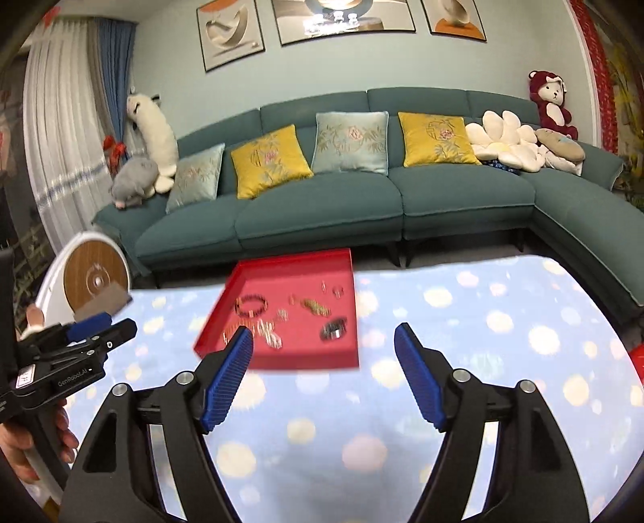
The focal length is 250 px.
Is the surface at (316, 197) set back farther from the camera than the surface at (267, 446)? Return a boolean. true
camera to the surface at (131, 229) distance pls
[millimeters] 1119
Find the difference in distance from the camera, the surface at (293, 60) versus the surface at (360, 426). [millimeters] 1035
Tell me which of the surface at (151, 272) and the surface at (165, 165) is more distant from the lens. surface at (165, 165)
